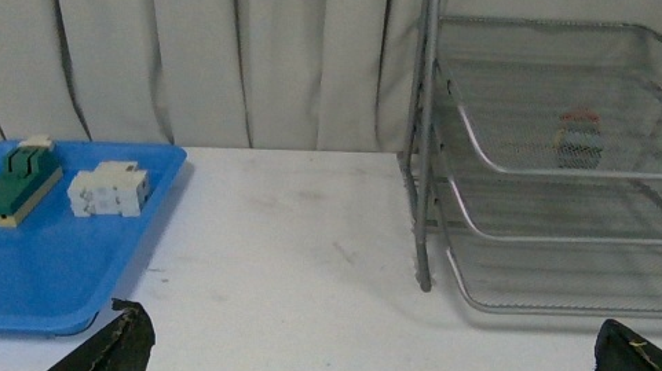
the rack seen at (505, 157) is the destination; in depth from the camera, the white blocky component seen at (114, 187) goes closer
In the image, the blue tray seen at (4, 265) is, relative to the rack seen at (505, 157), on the left.
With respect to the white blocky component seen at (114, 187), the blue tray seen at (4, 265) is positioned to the left in the frame.
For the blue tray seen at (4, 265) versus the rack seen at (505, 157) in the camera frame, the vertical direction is down.
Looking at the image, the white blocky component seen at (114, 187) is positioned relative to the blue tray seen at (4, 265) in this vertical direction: up.
